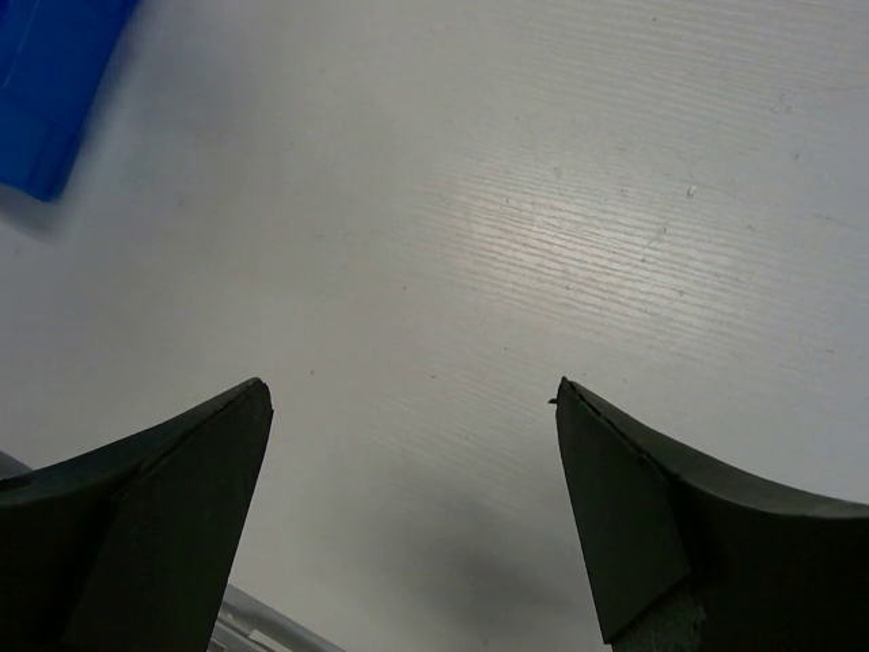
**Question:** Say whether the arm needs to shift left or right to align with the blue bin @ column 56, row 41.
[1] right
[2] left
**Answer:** [2]

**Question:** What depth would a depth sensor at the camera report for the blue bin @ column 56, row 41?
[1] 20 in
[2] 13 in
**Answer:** [2]

